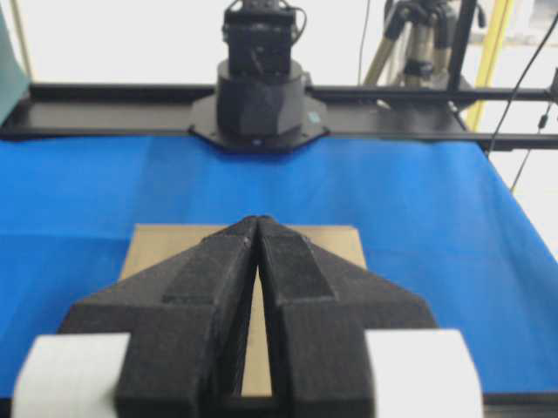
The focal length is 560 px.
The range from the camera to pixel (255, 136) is 74 centimetres.
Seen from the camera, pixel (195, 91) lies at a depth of 91 centimetres.
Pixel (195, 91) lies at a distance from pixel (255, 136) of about 22 centimetres.
